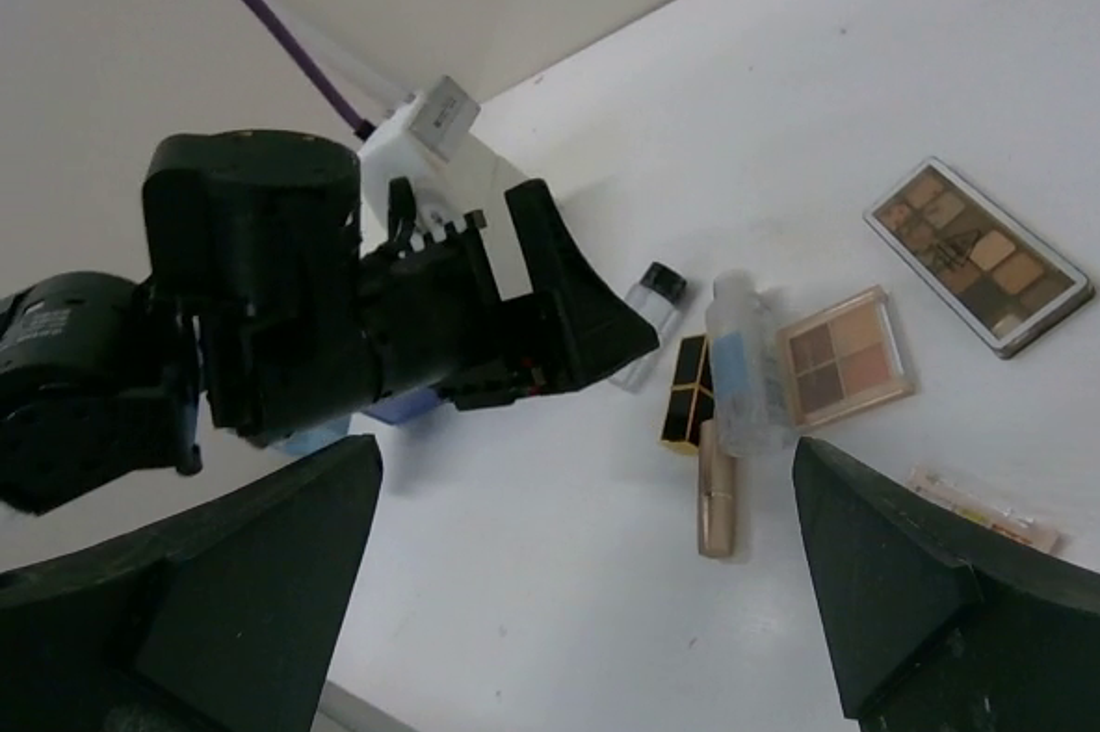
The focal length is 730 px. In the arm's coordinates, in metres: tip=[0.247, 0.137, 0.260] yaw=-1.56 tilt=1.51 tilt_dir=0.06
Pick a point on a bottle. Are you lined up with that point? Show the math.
Bottle: pixel (753, 422)
Spot straight below the gripper: (1008, 670)
Error right in the picture ≈ -0.083 m
Error up in the picture ≈ 0.136 m
Picture right, in the arm's axes = (cos(yaw), sin(yaw)) = (cos(-1.56), sin(-1.56)) = (0.011, -1.000)
Picture up, in the arm's axes = (-sin(yaw), cos(yaw)) = (1.000, 0.011)
Move = error right × picture right + error up × picture up = -0.083 × (0.011, -1.000) + 0.136 × (1.000, 0.011) = (0.135, 0.084) m
New position = tip + move = (0.247, 0.137) + (0.135, 0.084) = (0.382, 0.221) m
Length of the move = √(0.135² + 0.084²) = 0.159 m
Lined up (within 0.02 m)? 0.159 ≥ 0.02, so no
